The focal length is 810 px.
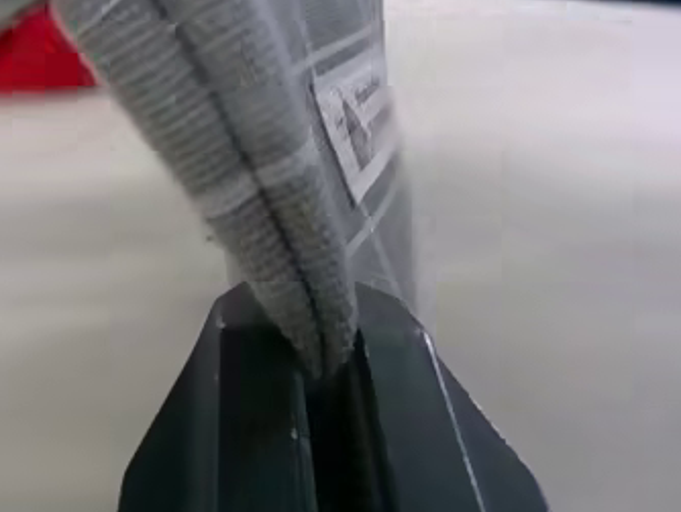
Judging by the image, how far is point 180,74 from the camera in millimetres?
62

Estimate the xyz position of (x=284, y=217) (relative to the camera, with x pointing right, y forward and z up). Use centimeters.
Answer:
(-0.5, 6.7, 0.3)

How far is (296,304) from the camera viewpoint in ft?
0.226

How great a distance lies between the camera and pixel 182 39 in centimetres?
6.2

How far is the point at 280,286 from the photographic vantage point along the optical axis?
68 mm

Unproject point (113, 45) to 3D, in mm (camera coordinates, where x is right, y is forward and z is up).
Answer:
(-18, 61, 16)

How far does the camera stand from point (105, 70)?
62 millimetres

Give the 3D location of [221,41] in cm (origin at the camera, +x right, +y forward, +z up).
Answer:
(-0.9, 6.3, 1.7)

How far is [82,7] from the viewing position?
60mm

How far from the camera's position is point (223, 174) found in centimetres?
6.5

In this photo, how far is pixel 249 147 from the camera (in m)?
0.065

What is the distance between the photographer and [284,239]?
0.067 metres
